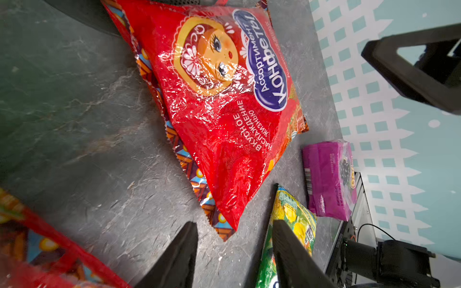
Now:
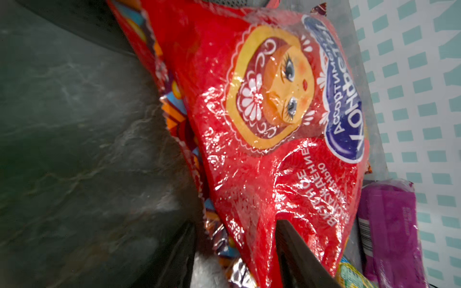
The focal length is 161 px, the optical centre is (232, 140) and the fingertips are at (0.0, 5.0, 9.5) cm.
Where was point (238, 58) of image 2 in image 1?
[178, 35]
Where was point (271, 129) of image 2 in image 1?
[209, 83]
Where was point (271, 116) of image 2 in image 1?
[208, 74]
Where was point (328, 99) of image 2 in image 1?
[251, 65]
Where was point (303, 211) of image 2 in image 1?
[238, 140]
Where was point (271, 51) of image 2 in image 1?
[201, 32]
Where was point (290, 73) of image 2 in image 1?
[218, 46]
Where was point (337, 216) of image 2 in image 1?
[262, 144]
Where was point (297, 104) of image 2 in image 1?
[225, 67]
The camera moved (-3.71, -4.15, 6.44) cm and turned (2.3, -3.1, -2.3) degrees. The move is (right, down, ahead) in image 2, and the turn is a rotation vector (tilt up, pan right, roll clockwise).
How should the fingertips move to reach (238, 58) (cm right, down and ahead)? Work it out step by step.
In image 1: (178, 35)
Lens distortion: small
With the camera's turn undone = (178, 35) rotated by (-2.3, 3.1, 2.3) degrees = (193, 44)
Shift in x = 193 - 238 = -45 px
Pixels from centre = 193 - 232 = -39 px
Depth = (focal length · move right - pixels from centre · move ahead) / shift = (161 · (-3.71) - (-39) · 6.44) / (-45) = (-597.31 - (-251.16)) / (-45) = -346.15 / (-45) = 7.7 cm
Right of the camera ≈ 0.3 cm
Down from the camera ≈ -3.7 cm
From the fingertips = (right, down, depth) - fingertips = (0.3, -3.7, 7.7) - (0.0, 5.0, 9.5) = (0.3, -8.7, -1.8) cm
If I closed now, would that point be between the fingertips? no
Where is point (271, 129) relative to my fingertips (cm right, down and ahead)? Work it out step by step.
In image 1: (209, 83)
Lens distortion: small
With the camera's turn undone = (209, 83) rotated by (-2.3, 3.1, 2.3) degrees = (220, 90)
Shift in x = 220 - 271 = -51 px
Pixels from centre = 220 - 232 = -12 px
Depth = (focal length · move right - pixels from centre · move ahead) / shift = (161 · (-3.71) - (-12) · 6.44) / (-51) = (-597.31 - (-77.28)) / (-51) = -520.03 / (-51) = 10.2 cm
Right of the camera = (x - centre x) · depth / focal length = (271 - 232) · 10.2 / 161 = 2.5 cm
Down from the camera = (y - centre y) · depth / focal length = (129 - 140) · 10.2 / 161 = -0.7 cm
From the fingertips = (right, down, depth) - fingertips = (2.5, -0.7, 10.2) - (0.0, 5.0, 9.5) = (2.5, -5.7, 0.7) cm
If I closed now, would that point be between the fingertips? no
